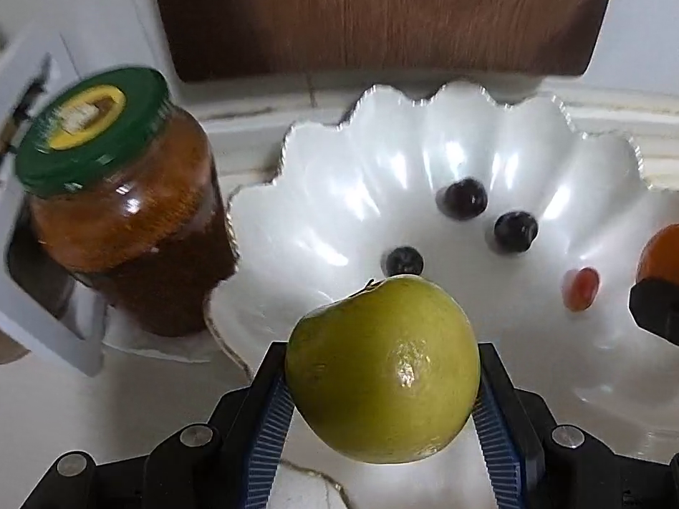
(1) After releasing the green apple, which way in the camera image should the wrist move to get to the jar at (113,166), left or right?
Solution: Left
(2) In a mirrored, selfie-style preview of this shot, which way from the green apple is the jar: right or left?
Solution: Right
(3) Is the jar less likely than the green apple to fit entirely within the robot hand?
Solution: Yes
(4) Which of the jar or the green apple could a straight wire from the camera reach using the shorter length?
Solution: The green apple
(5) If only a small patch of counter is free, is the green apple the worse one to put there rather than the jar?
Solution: No
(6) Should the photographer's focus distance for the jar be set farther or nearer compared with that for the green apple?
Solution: Farther
